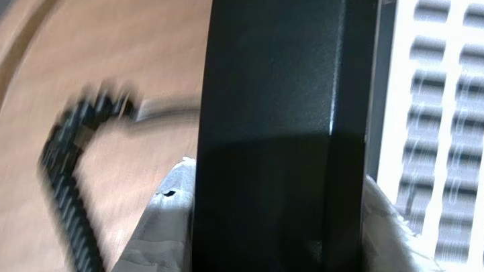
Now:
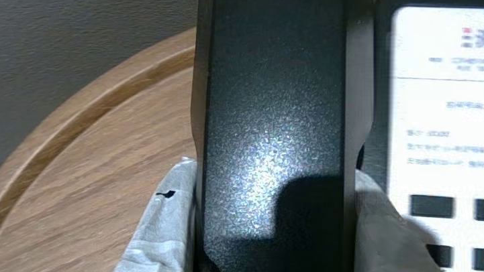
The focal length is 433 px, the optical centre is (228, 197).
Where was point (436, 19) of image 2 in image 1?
out of view
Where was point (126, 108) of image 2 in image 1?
out of view
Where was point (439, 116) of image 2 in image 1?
out of view
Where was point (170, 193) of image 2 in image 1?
on the gripper
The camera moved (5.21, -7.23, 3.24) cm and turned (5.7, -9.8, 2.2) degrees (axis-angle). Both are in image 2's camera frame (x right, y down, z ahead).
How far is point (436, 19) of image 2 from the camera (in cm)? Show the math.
Same point in image 1: out of view, so can't triangulate
Estimated depth ~ 15.9 cm
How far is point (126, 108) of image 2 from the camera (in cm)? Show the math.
Same point in image 1: out of view, so can't triangulate
Estimated depth ~ 22.9 cm
